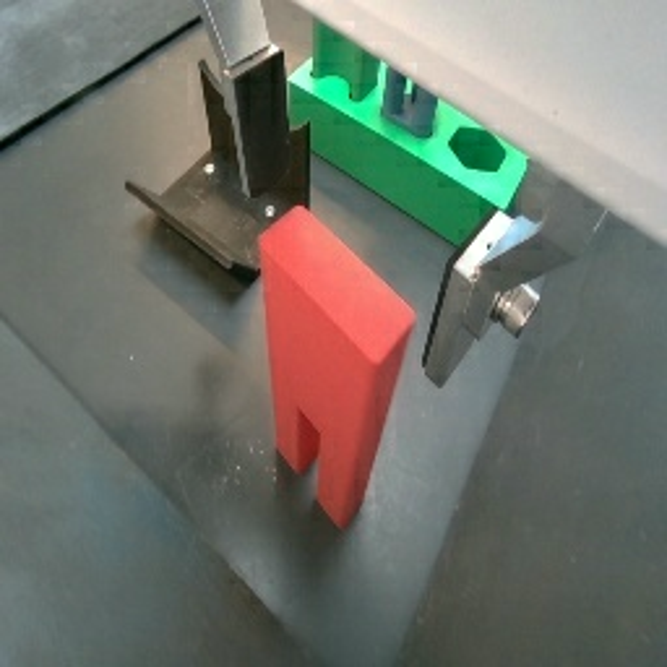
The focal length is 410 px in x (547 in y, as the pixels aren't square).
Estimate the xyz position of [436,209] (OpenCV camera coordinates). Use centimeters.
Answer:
(10.1, -8.5, 37.2)

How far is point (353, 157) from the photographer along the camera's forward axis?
40.1 cm

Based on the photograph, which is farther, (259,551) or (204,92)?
(204,92)

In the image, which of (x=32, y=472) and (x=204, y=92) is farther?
(x=204, y=92)

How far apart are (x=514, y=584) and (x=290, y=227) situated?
0.577 feet

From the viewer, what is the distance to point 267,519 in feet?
0.862

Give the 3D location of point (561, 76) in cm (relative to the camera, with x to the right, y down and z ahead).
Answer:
(3.6, -2.9, 6.1)

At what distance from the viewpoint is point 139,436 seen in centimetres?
28.4

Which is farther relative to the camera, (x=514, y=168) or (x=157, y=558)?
(x=514, y=168)

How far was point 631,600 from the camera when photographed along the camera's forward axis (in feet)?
0.563

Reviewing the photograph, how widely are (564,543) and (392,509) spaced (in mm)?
101

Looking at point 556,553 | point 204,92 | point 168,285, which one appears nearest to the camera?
point 556,553

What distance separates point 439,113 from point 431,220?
0.078 metres

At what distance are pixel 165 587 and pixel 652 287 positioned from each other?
0.332 metres

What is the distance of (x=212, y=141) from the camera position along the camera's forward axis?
16.12 inches

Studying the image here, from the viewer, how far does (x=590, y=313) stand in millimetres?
293

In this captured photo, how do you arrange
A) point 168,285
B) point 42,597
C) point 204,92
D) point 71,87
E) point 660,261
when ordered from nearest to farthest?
1. point 42,597
2. point 660,261
3. point 168,285
4. point 204,92
5. point 71,87

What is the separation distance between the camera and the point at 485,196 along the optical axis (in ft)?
1.106

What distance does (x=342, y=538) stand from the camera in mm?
260

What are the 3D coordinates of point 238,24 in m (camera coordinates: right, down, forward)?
(-0.029, -0.077, 0.134)

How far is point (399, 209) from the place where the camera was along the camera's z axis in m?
0.398

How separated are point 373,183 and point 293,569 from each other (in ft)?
0.903

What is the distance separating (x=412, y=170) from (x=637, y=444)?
0.769 ft
